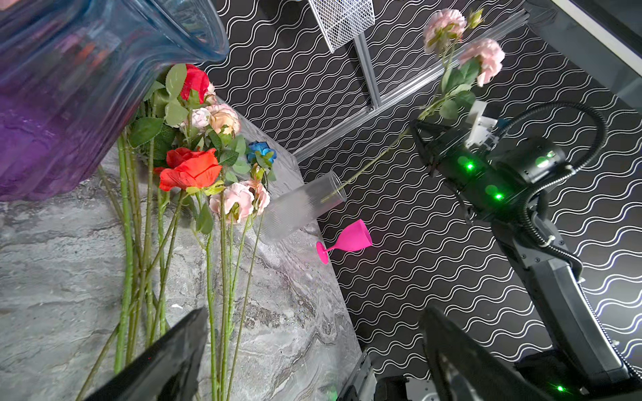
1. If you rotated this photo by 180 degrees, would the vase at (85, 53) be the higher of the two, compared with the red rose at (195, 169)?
no
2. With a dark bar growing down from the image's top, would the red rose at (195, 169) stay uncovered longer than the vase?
yes
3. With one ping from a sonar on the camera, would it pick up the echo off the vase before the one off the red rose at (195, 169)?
yes
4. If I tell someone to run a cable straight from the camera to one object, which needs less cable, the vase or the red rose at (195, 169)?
the vase
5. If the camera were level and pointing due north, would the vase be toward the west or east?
west
